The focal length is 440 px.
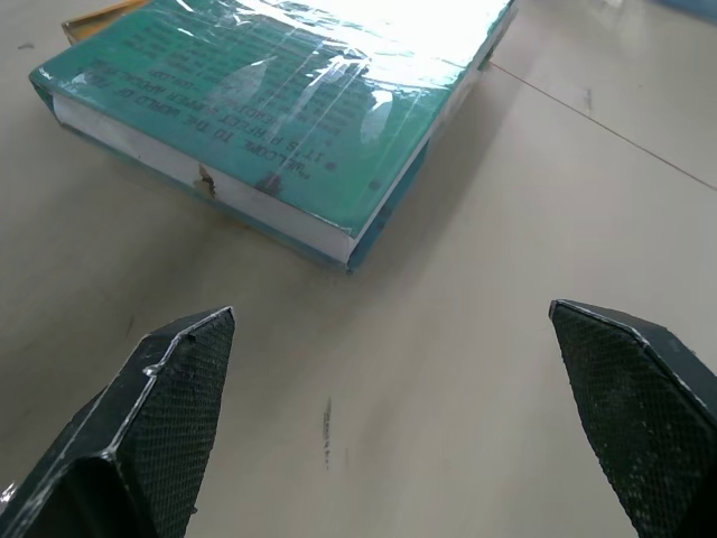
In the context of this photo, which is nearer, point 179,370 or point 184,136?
point 179,370

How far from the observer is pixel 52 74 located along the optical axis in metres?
0.19

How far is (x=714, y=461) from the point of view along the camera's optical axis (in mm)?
57

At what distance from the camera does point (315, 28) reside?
22.6 cm

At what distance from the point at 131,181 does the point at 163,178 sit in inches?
0.75

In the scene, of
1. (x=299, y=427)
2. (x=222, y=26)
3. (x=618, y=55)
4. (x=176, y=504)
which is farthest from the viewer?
(x=618, y=55)

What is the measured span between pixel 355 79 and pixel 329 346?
12.6 centimetres

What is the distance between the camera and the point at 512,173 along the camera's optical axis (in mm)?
263

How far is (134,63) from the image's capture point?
20.0 cm

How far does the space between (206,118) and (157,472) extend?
15.9cm

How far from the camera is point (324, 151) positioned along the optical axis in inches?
7.26

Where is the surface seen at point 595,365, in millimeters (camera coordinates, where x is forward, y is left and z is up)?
(83, -46, -18)

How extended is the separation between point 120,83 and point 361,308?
0.15m

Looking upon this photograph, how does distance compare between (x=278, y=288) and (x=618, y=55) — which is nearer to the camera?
(x=278, y=288)

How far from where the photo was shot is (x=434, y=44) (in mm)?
231

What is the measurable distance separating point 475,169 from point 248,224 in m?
0.14

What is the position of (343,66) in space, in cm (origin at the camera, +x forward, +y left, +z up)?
(21.3, 0.4, 9.8)

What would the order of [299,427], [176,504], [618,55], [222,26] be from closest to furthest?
1. [176,504]
2. [299,427]
3. [222,26]
4. [618,55]

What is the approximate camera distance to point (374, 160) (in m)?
0.18

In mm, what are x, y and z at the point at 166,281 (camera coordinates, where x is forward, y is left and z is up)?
(193, 81, -6)

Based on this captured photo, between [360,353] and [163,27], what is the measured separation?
7.22 inches

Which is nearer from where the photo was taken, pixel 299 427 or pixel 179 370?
pixel 179 370

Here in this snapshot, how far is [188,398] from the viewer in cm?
7.4
